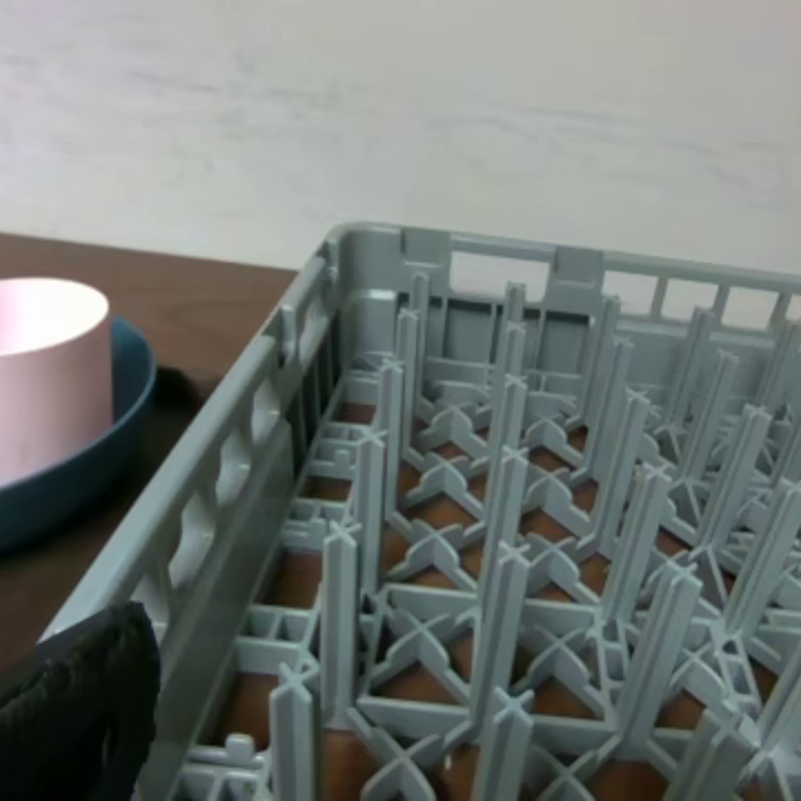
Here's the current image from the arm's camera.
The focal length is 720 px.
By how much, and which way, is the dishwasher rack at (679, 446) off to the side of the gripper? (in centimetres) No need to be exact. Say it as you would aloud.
right eleven centimetres
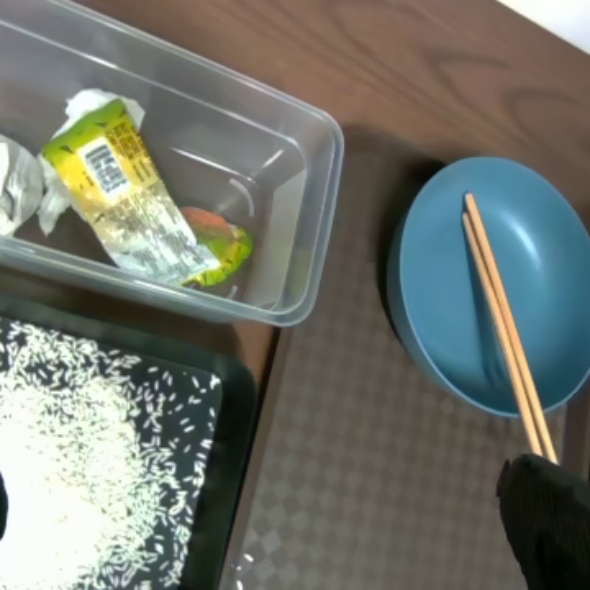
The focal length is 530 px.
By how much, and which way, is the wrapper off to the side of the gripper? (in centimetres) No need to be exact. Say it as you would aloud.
left seven centimetres
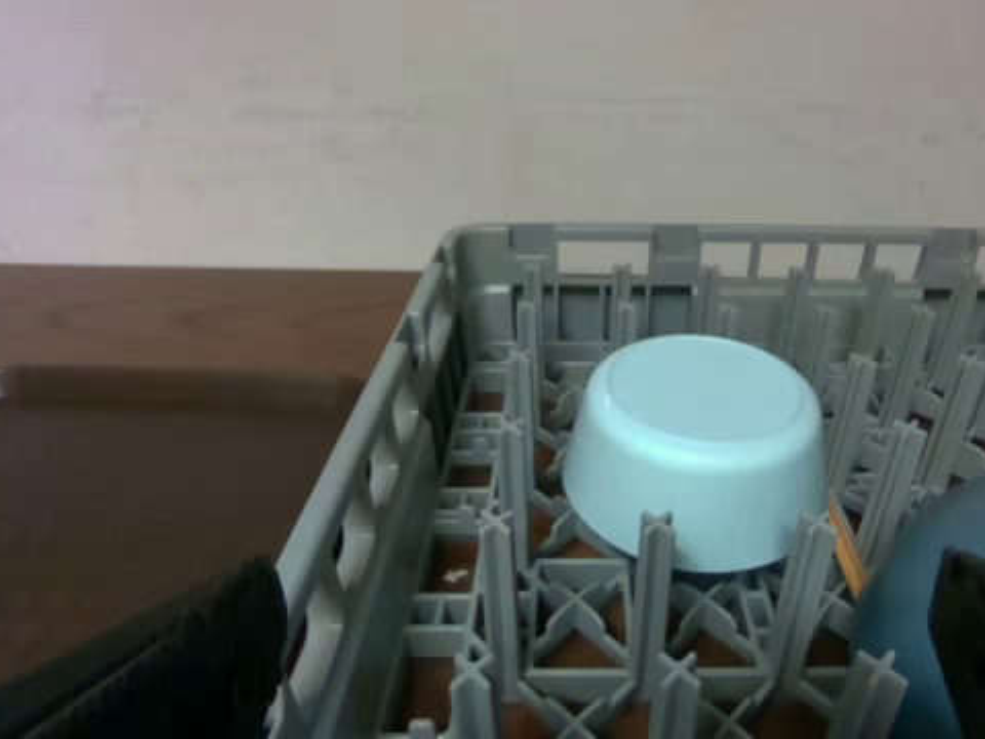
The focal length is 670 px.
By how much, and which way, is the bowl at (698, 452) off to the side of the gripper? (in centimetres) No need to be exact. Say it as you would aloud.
right four centimetres
